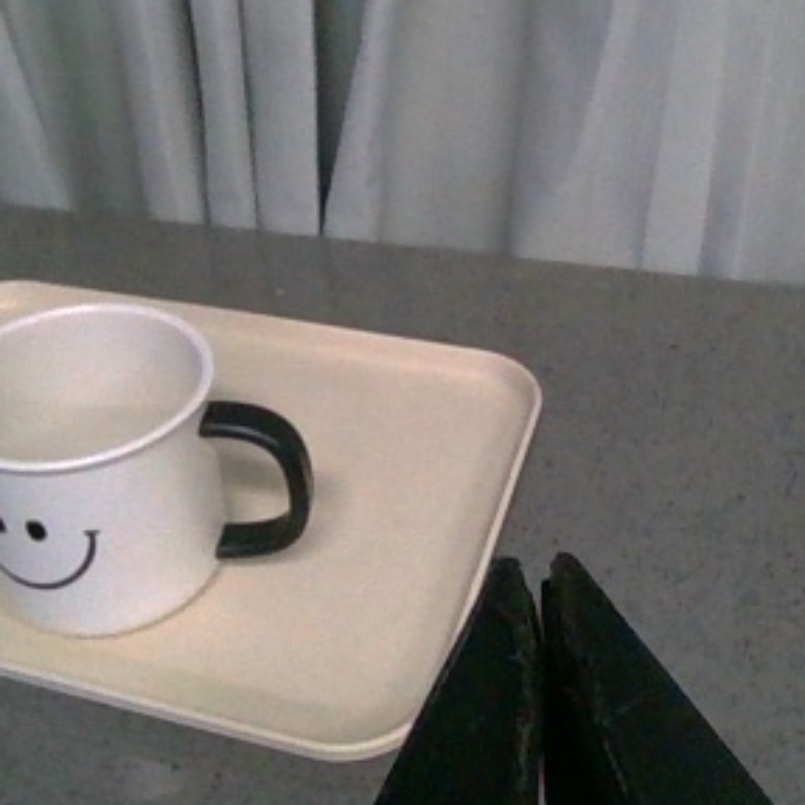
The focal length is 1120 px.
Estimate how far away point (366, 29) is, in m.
0.567
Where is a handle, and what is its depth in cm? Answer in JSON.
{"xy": [237, 422], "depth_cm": 37.5}
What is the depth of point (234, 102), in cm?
61.7
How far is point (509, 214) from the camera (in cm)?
62.6
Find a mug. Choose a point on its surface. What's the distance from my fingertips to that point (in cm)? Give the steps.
Where the fingertips would meet: at (534, 589), depth ≈ 10.0 cm
Mug: at (74, 416), depth ≈ 42.7 cm
Forward = object depth - fingertip depth = 42.7 - 10.0 = 32.7 cm
Right of the fingertips ≈ -15.1 cm
Down from the fingertips ≈ 0.7 cm
Straight-line distance = √(forward² + right² + down²) = √(32.7² + (-15.1)² + 0.7²) = 36.0 cm
